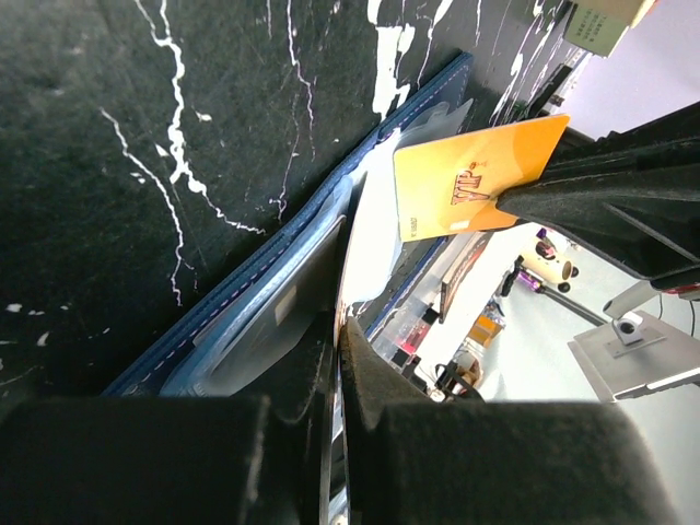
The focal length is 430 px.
Tell me the sideways distance I'd have to cover to line up with the orange card. I need it in centimeters. Estimate: 4.2 cm right.
Estimate the camera's range to the orange card. I need it in centimeters. 15.9 cm.
